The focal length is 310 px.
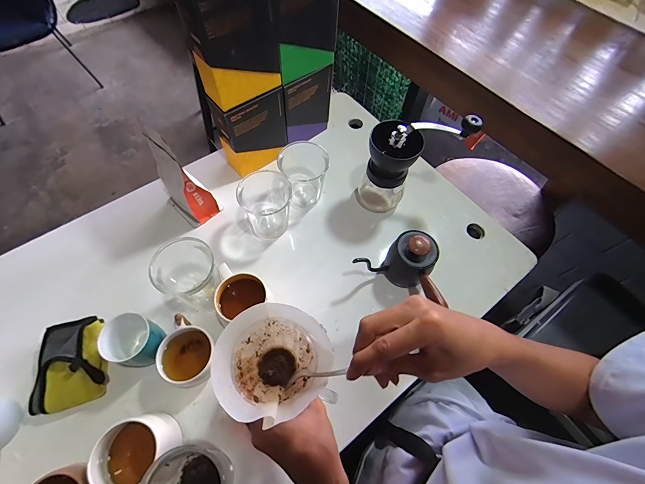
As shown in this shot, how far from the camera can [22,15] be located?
1667mm

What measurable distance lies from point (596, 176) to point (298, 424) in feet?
1.820

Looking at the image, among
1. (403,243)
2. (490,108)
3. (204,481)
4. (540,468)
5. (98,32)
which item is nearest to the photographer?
(540,468)

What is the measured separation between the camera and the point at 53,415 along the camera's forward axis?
436mm

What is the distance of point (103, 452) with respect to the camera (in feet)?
1.276

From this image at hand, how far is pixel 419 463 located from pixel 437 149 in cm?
138.0

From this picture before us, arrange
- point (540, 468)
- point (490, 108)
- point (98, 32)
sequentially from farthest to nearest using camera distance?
1. point (98, 32)
2. point (490, 108)
3. point (540, 468)

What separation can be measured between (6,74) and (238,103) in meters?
2.220

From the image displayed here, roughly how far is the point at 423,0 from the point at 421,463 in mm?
864

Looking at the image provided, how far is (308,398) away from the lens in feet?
1.007

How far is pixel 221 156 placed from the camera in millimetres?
666

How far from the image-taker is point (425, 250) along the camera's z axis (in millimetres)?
485

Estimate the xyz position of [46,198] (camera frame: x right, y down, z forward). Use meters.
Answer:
(-1.384, -0.216, 1.569)

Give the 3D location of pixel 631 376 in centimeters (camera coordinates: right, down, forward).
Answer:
(29.5, 12.9, 29.9)

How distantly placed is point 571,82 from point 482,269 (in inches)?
14.61

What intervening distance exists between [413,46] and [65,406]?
0.848 meters

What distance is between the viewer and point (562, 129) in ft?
1.683

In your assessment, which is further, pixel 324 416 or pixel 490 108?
pixel 490 108

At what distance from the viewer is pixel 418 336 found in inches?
9.76

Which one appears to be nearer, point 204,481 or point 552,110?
point 204,481

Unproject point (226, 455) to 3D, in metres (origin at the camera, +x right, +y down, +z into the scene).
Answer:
(-0.132, 0.294, 0.431)

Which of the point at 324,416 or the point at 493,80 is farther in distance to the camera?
the point at 493,80

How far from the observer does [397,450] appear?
1.405ft
